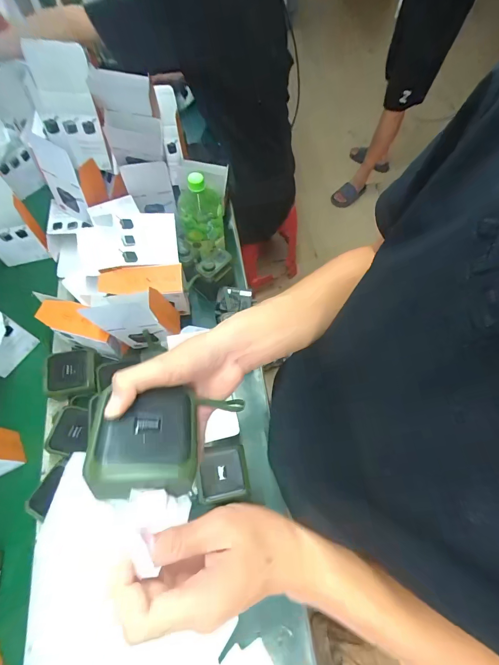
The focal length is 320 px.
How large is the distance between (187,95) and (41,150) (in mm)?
644

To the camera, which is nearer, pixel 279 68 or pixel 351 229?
pixel 279 68

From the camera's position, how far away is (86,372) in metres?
0.616

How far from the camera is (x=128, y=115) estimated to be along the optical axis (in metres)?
0.621

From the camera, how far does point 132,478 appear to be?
0.249m

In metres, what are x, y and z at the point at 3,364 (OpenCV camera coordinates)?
(-0.480, 0.064, 0.631)

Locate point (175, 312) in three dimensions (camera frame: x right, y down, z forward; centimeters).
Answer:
(-14.5, -3.8, 63.6)

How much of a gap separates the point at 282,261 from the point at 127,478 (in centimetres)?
147.0

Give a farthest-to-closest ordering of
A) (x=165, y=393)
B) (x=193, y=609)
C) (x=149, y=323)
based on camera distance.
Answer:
1. (x=149, y=323)
2. (x=165, y=393)
3. (x=193, y=609)

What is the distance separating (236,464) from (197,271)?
1.282 ft

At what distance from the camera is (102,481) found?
9.43 inches

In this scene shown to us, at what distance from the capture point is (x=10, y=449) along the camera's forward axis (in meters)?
0.553

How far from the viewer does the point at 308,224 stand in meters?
2.017

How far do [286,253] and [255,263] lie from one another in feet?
0.705

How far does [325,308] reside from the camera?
33.5 centimetres

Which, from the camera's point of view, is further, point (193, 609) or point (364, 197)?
point (364, 197)

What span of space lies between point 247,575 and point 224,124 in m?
1.257

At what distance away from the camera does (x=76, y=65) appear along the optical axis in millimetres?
550

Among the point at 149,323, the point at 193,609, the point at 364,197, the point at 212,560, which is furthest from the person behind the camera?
the point at 364,197

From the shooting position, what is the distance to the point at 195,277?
25.98 inches

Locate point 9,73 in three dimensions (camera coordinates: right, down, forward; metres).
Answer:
(-0.629, -0.679, 0.872)

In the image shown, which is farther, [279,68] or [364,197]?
[364,197]

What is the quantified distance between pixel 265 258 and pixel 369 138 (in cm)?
167.3
